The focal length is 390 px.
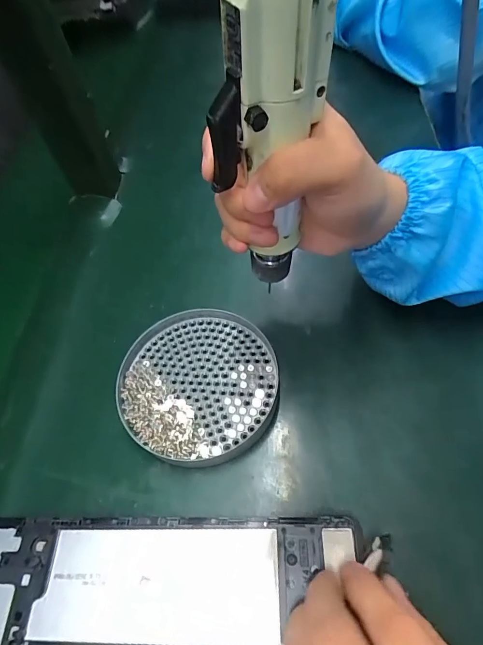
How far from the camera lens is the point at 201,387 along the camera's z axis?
0.281m

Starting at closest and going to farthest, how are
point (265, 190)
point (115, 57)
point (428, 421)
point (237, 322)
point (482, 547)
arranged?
point (265, 190), point (482, 547), point (428, 421), point (237, 322), point (115, 57)

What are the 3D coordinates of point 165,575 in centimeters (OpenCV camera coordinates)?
(-4.3, 14.1, 21.7)

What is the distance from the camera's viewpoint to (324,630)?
0.525 feet

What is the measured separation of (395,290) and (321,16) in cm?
18.2

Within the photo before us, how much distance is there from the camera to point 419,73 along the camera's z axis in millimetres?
466

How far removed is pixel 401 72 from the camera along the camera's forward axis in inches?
19.11

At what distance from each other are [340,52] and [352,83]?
0.065 metres

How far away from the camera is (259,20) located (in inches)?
5.40

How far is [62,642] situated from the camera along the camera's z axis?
0.204 metres

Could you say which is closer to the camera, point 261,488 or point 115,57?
point 261,488

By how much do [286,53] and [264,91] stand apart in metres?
0.015

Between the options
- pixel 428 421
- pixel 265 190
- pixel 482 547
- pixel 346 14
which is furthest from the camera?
pixel 346 14

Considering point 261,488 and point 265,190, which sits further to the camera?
point 261,488

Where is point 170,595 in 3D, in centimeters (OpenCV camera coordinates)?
(-3.9, 14.9, 21.2)

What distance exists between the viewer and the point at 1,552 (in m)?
0.229

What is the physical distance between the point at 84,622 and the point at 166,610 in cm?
4.4

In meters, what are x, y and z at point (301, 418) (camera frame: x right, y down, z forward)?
(0.042, 0.068, 0.274)

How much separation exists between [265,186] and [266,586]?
207mm

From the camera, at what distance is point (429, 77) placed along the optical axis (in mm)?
466

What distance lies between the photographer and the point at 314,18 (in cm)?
14.1

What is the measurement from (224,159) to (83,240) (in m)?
0.265
